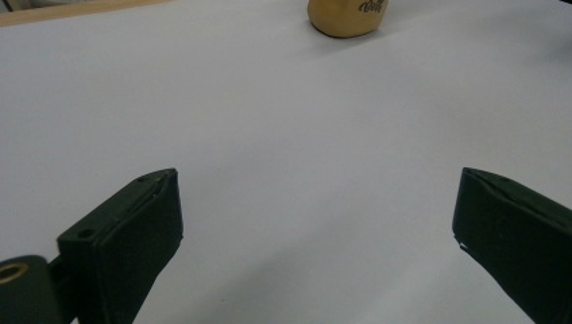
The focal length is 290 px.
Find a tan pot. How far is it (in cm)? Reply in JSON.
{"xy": [347, 16], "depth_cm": 29.2}
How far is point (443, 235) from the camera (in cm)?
16.1
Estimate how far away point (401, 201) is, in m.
0.17
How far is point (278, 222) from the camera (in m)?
0.16
